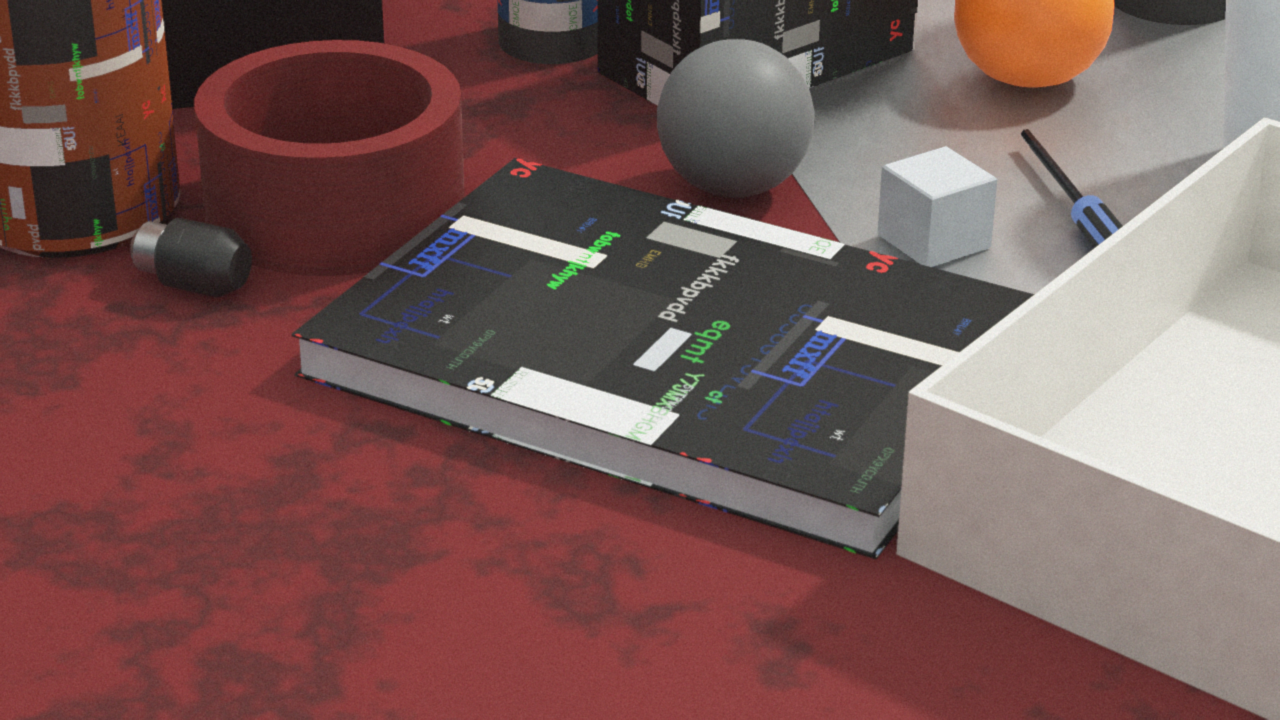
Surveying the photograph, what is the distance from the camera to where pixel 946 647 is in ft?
2.40

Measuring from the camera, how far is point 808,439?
2.594 feet

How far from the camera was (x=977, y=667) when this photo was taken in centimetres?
72.3

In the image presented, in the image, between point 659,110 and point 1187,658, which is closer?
point 1187,658

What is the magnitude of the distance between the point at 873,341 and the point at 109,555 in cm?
25.9

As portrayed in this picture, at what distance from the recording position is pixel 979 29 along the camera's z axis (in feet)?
3.34

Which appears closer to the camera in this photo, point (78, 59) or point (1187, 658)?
point (1187, 658)

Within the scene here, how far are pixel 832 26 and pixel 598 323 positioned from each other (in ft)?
0.79

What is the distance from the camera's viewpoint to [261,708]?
705 millimetres

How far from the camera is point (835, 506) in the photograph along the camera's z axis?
2.511 feet

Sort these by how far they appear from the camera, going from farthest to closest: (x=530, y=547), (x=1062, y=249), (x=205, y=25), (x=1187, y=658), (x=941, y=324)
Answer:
(x=205, y=25) → (x=1062, y=249) → (x=941, y=324) → (x=530, y=547) → (x=1187, y=658)

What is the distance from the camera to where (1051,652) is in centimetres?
72.9

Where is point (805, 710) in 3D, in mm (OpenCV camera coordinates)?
(46, 98, 706)

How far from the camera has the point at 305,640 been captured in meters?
0.73

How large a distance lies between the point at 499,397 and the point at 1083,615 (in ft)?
0.66

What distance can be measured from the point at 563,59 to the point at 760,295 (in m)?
0.23

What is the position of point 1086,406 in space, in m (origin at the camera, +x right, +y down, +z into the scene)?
(0.147, 0.015, 0.833)
